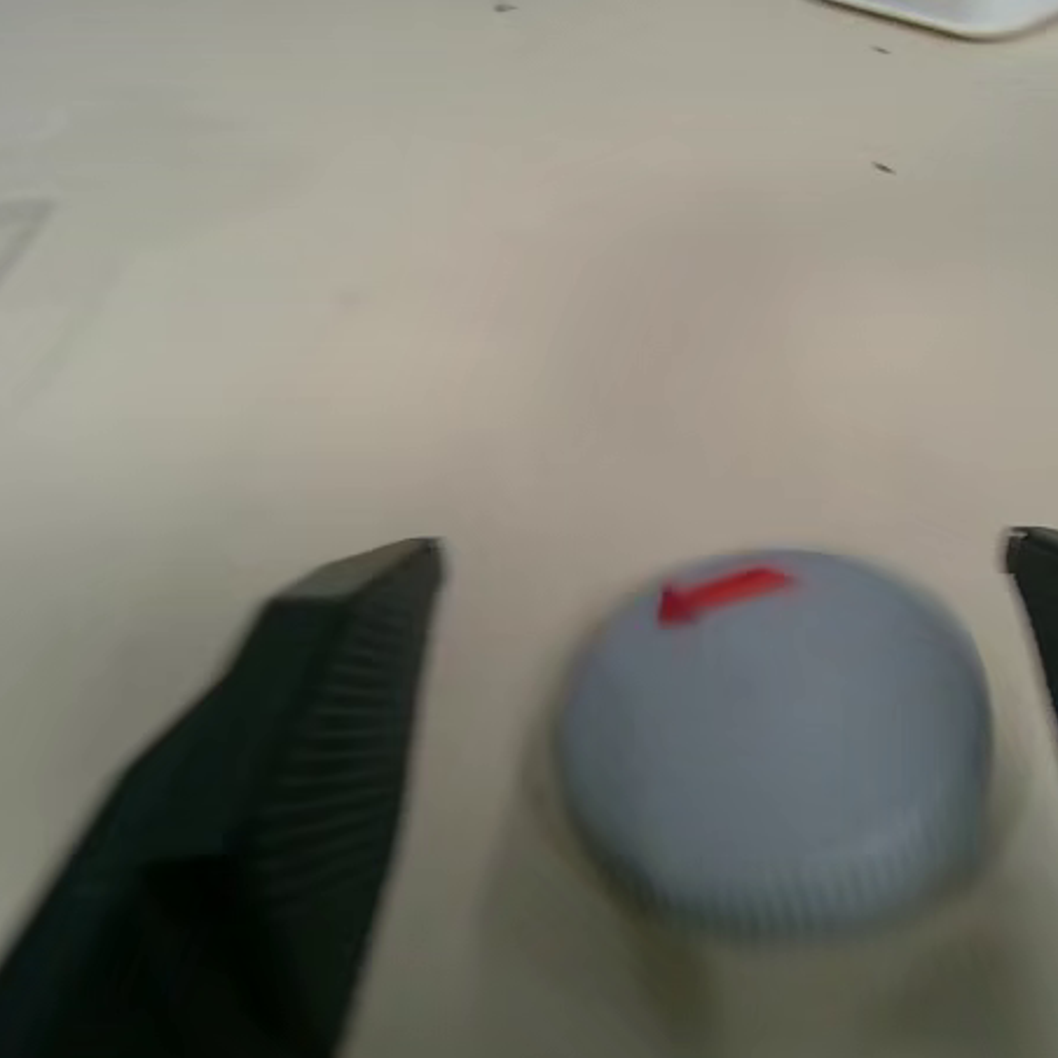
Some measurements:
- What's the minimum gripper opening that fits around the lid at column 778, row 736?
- 5cm
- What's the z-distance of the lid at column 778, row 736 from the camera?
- 9cm
